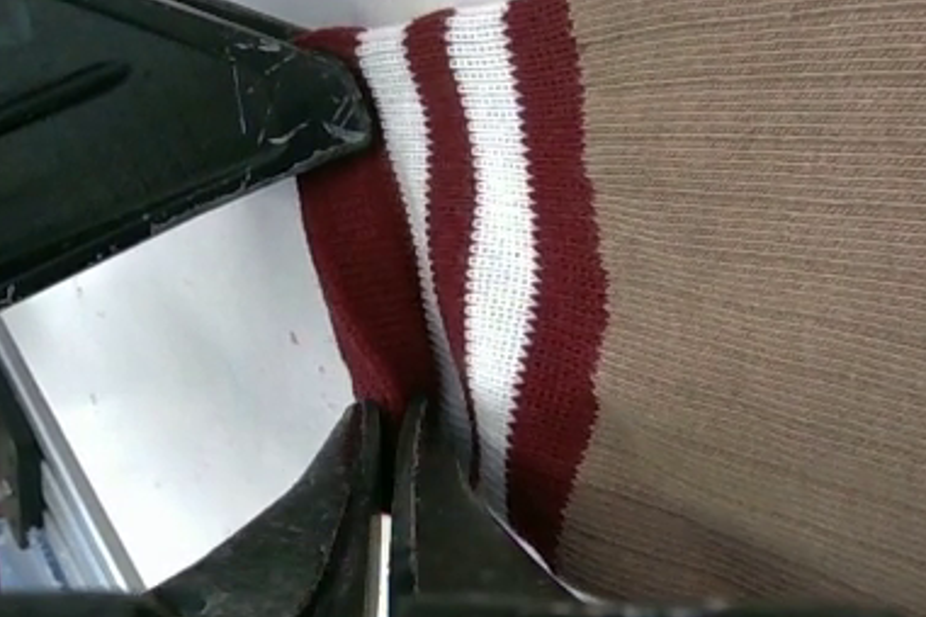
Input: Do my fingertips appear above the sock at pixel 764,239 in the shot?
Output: no
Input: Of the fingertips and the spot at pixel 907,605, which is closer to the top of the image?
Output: the fingertips
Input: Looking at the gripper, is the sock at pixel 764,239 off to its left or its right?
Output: right
